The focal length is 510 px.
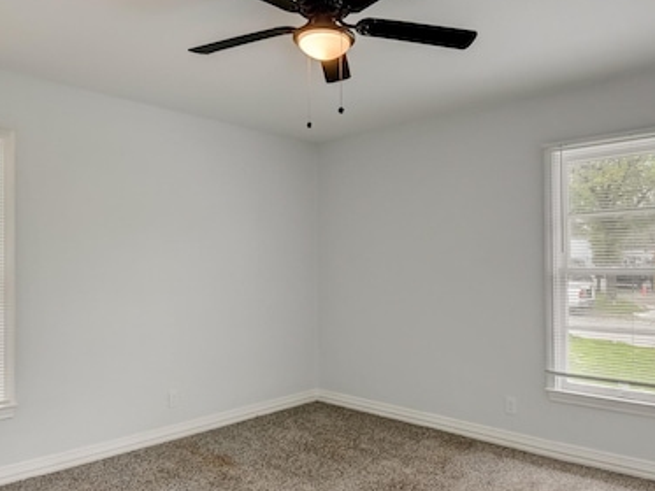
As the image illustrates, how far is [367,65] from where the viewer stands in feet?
10.3

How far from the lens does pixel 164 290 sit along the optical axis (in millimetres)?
3924

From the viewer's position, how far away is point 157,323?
387cm

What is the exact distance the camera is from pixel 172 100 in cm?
380

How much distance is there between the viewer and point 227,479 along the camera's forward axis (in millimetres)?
3109

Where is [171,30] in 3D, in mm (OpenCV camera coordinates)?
(-797, -1098, 2677)

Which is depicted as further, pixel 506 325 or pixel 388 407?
pixel 388 407

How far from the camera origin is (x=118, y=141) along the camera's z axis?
3702 mm

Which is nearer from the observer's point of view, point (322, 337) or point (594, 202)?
point (594, 202)

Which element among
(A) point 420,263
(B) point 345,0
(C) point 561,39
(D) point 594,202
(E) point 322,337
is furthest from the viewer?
(E) point 322,337

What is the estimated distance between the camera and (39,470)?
321 cm

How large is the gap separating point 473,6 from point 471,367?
258cm

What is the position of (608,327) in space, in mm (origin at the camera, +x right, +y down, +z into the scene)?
(1858, 542, 3295)

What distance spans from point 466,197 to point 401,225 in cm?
64

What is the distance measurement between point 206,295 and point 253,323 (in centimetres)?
54

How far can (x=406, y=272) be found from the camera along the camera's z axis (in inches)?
171

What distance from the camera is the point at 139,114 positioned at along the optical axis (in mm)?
3824

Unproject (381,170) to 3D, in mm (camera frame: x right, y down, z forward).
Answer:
(487, -655, 4525)

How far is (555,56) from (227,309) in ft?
9.98

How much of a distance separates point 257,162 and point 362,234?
1.14 m

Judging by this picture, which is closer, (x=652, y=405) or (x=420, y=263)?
(x=652, y=405)

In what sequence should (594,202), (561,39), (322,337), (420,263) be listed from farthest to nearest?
(322,337)
(420,263)
(594,202)
(561,39)

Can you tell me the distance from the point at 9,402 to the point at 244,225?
2.14 m
